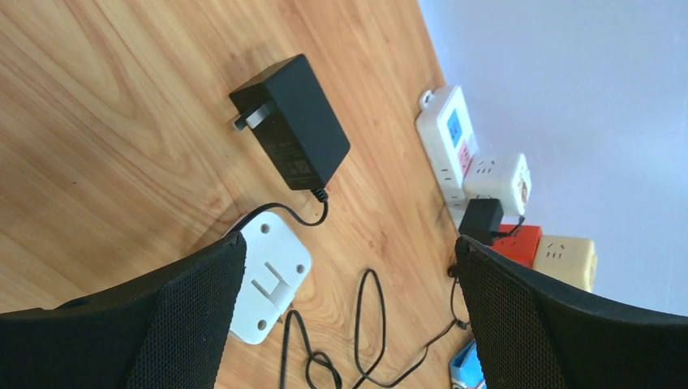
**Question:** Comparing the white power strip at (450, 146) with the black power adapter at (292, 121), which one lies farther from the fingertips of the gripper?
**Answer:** white power strip

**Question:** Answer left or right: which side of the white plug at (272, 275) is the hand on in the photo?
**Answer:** right

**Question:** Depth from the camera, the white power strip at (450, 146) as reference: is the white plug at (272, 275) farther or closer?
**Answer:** closer

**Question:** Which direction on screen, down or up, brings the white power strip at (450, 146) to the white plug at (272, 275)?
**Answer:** down

